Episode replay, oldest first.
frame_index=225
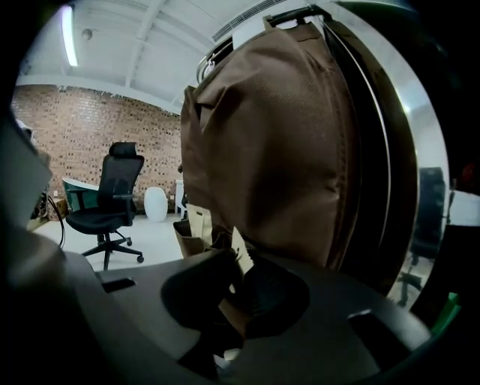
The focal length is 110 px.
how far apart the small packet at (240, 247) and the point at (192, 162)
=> About 13.4 cm
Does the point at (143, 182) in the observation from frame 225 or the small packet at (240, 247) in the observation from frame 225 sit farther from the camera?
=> The point at (143, 182) in the observation from frame 225
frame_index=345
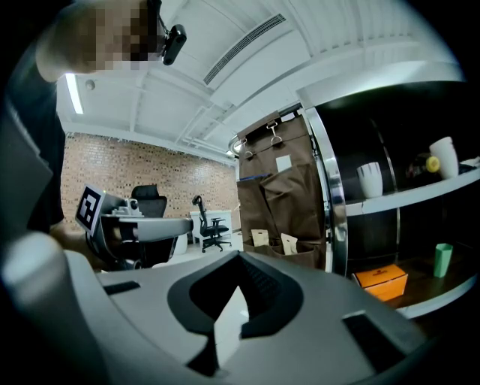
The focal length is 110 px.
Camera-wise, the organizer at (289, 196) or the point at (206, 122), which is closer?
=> The organizer at (289, 196)
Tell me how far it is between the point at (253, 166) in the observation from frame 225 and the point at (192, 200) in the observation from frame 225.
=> About 14.2 cm
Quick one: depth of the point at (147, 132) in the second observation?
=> About 214.0 cm
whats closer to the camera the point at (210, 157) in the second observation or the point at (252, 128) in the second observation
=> The point at (252, 128) in the second observation
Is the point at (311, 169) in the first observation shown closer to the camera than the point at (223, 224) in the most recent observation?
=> Yes
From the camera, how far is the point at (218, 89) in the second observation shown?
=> About 137.4 cm
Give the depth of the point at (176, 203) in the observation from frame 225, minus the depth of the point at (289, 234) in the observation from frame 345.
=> 217.2 cm
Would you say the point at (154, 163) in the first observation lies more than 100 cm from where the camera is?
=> Yes
